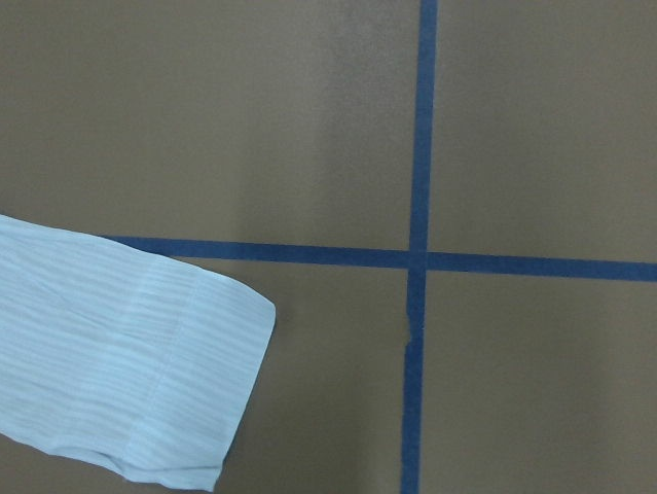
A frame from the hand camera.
1. Work out how far the point at [519, 283] is from the camera's viewpoint.
25.4 cm
2. How far is the point at [641, 241] from the point at [452, 350]?
11.5 cm
3. Would you say the point at [30, 33] is behind the point at [634, 344], depth-wise, from the camera's view? (yes/no)
Yes
